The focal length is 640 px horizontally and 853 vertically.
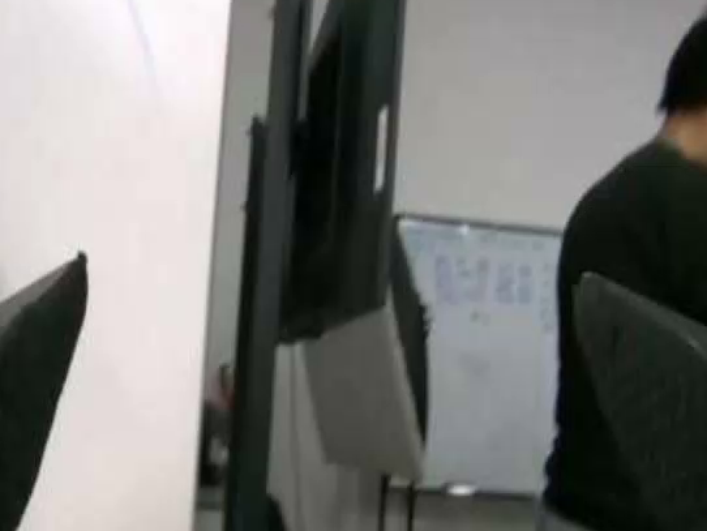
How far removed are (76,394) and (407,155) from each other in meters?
2.43

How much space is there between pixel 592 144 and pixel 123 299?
9.498 feet

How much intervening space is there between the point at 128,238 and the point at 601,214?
2.985 feet

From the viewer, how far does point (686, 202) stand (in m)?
1.20

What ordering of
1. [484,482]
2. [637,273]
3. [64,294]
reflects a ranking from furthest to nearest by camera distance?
[484,482] → [637,273] → [64,294]

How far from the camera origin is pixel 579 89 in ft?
10.72

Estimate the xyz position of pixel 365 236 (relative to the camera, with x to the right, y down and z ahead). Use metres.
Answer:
(0.013, -0.027, 0.850)

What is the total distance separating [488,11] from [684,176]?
7.111 feet

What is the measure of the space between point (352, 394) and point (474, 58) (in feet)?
5.63

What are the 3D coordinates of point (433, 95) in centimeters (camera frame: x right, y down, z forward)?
(37.1, -60.4, 312.1)

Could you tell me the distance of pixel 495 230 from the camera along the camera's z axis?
2988 mm

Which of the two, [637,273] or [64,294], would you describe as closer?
[64,294]

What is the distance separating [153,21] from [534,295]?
2446 millimetres

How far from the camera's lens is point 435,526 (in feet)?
9.50

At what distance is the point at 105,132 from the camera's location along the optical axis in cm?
79.5

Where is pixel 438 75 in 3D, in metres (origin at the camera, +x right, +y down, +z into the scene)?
(0.397, -0.681, 3.140)

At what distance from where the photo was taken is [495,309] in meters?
2.96

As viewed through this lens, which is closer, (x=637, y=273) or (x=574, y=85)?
(x=637, y=273)

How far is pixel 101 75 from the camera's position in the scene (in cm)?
80.1

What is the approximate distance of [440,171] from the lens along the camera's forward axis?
3076 mm

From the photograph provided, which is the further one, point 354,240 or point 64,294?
point 354,240

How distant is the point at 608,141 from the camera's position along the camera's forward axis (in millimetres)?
3263

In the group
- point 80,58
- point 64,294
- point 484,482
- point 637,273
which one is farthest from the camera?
point 484,482
